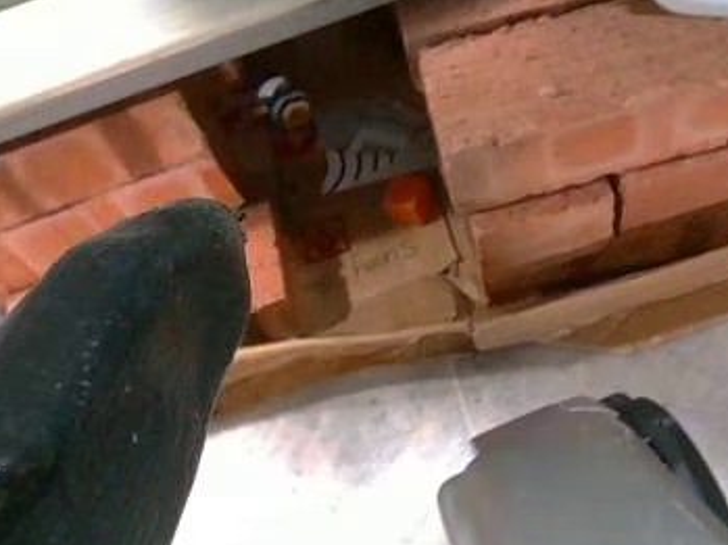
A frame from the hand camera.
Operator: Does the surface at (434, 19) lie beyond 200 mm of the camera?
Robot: Yes.
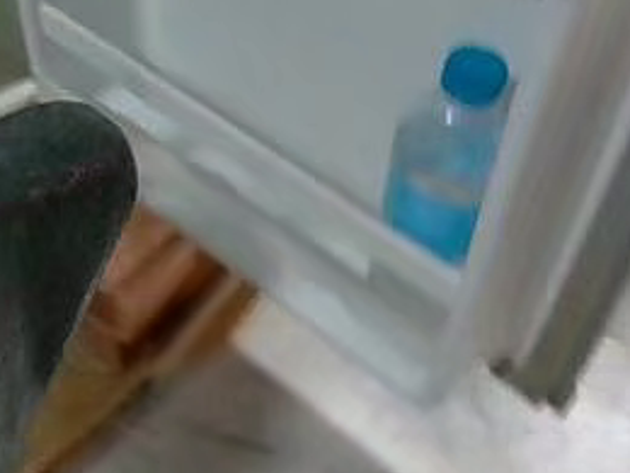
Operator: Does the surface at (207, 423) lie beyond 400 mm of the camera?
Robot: Yes.
